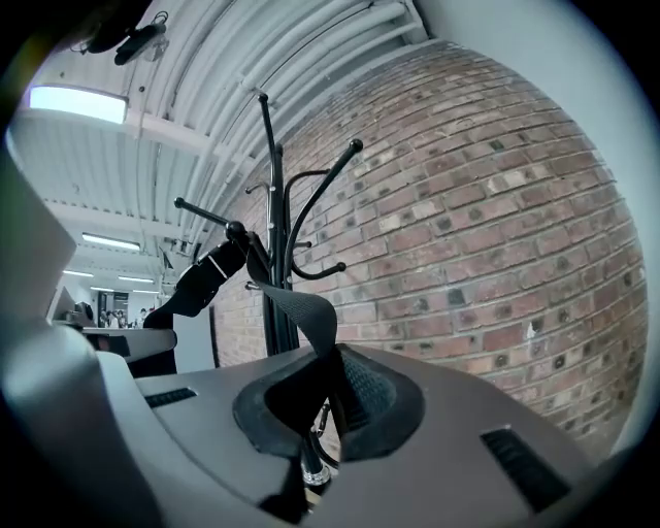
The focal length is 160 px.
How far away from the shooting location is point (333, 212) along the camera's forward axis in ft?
1.823

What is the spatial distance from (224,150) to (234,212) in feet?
2.164

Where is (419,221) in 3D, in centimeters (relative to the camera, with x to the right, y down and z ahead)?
(23.1, -11.4, 37.6)

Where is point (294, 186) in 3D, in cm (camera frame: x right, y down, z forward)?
(-19.6, -40.1, 73.9)

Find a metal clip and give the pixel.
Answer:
(324, 418)

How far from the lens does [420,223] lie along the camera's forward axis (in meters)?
0.373

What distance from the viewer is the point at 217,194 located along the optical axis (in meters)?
1.333

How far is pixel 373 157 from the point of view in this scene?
0.481 meters

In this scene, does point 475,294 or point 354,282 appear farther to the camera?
point 354,282

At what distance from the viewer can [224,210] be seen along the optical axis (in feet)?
5.277

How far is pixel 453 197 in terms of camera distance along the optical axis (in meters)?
0.325

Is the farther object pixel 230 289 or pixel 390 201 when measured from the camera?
pixel 230 289

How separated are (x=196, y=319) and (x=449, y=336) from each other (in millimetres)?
1886

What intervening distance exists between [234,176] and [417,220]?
157.1 cm

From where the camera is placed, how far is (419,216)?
37.7 centimetres

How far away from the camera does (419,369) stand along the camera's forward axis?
0.063 meters

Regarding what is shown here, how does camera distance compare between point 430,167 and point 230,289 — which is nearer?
point 430,167

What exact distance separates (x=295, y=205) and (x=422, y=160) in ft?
1.811
